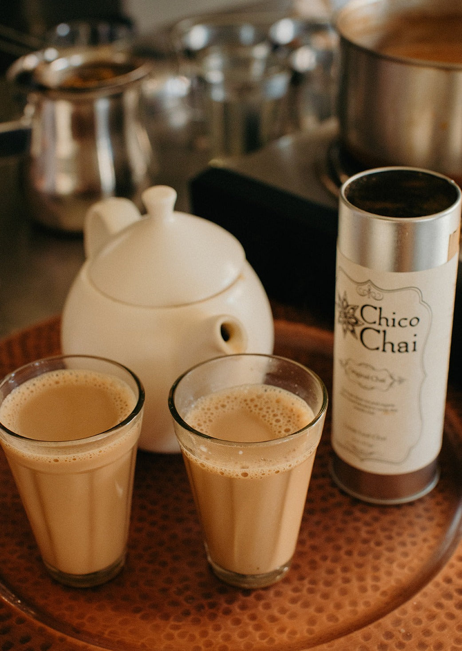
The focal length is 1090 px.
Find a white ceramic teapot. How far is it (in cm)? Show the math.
Location: (163, 299)
Edges: (128, 199), (178, 449)
Size in the image = sqrt((178 - 128)^2 + (449 - 199)^2) = 255 px
Actual size ≈ 14.6 cm
Distance from the camera = focal length * actual size / size in the image = 1090 * 14.6 / 255 = 62.4 cm
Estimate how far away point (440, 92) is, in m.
0.655
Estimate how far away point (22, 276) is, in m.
0.877
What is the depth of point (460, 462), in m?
0.653
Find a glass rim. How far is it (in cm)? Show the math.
Location: (248, 443)
Edges: (169, 404), (328, 400)
Size in the image = sqrt((328 - 169)^2 + (404 - 400)^2) = 159 px
Actual size ≈ 8.1 cm
Distance from the camera = focal length * actual size / size in the image = 1090 * 8.1 / 159 = 55.5 cm
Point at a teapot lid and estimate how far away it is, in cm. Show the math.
Location: (164, 256)
Edges: (90, 258), (244, 254)
Size in the image = sqrt((244 - 90)^2 + (258 - 254)^2) = 154 px
Actual size ≈ 8.8 cm
Distance from the camera = focal length * actual size / size in the image = 1090 * 8.8 / 154 = 62.3 cm
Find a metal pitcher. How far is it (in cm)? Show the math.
Location: (82, 130)
Edges: (79, 231), (85, 47)
Size in the image = sqrt((85 - 79)^2 + (231 - 47)^2) = 184 px
Actual size ≈ 14.8 cm
Distance from the camera = focal length * actual size / size in the image = 1090 * 14.8 / 184 = 87.7 cm
